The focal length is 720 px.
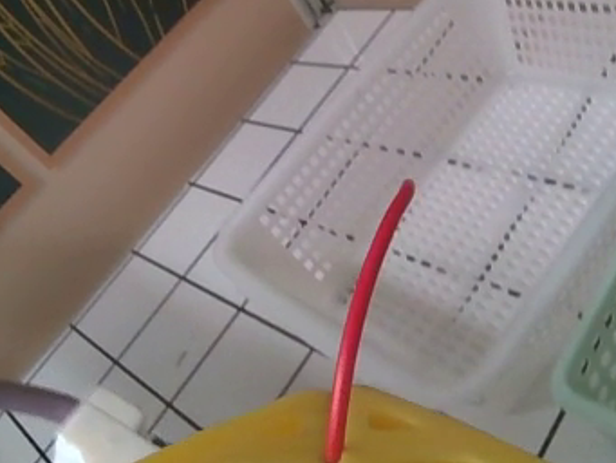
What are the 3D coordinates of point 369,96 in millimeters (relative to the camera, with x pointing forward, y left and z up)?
(588, -51, 113)

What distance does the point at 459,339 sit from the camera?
0.505 metres

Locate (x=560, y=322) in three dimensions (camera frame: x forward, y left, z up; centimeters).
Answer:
(42.7, -15.0, -5.3)

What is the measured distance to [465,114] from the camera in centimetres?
63.4

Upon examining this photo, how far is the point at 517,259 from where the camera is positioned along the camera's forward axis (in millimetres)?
519

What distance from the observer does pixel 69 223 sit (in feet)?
2.710

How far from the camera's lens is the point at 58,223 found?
81.8cm

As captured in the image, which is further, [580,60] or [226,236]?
[580,60]

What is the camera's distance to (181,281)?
717mm

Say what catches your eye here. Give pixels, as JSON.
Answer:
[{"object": "red cable", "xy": [362, 301]}]

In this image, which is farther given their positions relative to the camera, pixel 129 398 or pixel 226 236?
pixel 129 398

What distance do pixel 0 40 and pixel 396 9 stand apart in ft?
1.457

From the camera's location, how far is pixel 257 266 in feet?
1.760

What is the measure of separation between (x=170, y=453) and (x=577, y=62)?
584 mm

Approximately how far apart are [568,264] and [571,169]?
0.628 feet

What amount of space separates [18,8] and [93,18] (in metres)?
0.082

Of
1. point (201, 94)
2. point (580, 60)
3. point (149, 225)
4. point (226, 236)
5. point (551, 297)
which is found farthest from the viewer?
point (201, 94)

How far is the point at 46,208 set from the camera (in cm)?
80.6
